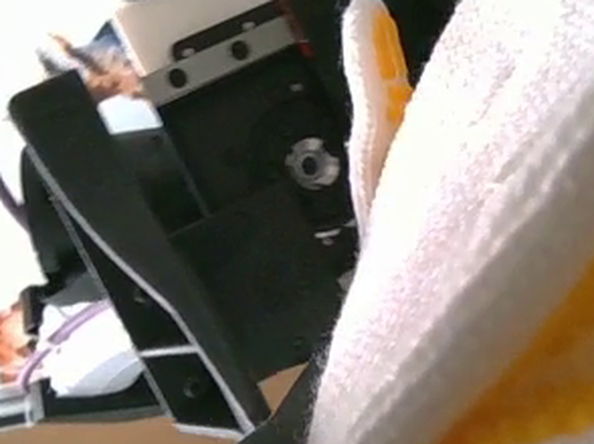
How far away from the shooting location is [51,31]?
72.9 cm

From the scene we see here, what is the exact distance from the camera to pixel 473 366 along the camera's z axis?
66 mm

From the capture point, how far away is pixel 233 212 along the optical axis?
9.22 inches

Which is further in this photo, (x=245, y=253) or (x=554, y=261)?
(x=245, y=253)

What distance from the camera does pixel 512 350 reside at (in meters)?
0.067

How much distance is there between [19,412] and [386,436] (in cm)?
88.7

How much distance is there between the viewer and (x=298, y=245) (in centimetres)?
23.5

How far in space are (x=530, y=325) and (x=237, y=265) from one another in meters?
0.171

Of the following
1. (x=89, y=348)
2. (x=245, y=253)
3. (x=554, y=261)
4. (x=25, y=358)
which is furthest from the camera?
(x=25, y=358)

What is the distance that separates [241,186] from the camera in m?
0.245

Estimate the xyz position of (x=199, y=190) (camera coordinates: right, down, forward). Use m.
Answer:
(-0.029, -0.009, 0.245)

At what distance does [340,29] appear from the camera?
0.769 ft

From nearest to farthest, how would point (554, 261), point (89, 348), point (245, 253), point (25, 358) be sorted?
1. point (554, 261)
2. point (245, 253)
3. point (89, 348)
4. point (25, 358)

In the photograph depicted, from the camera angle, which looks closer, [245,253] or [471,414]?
[471,414]

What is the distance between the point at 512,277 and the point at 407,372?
0.012 meters

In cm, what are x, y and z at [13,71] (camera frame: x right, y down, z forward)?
(-25.2, -13.4, 74.3)

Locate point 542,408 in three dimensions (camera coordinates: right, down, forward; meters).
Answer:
(0.021, 0.016, 0.066)

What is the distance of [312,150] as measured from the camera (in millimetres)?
248

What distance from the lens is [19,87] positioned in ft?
2.450

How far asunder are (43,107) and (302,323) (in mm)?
92

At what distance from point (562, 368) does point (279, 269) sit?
0.168 meters

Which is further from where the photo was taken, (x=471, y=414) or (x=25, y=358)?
(x=25, y=358)
